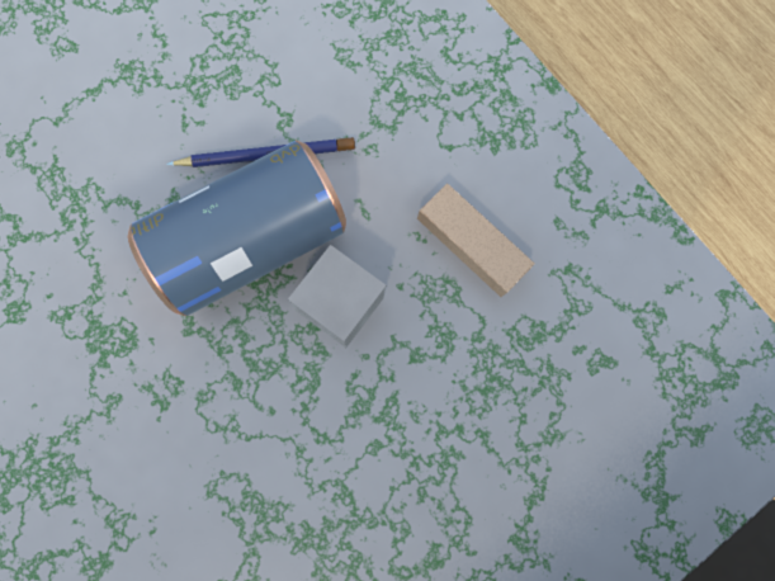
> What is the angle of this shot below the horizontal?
78 degrees
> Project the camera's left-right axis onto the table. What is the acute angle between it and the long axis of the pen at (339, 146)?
7 degrees
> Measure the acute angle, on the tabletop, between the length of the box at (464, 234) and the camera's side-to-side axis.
44 degrees
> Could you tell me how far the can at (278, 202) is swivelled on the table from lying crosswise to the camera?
30 degrees
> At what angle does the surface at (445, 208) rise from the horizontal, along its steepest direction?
0 degrees
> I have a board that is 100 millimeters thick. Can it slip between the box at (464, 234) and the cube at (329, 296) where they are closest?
no
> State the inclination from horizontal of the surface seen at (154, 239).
11 degrees
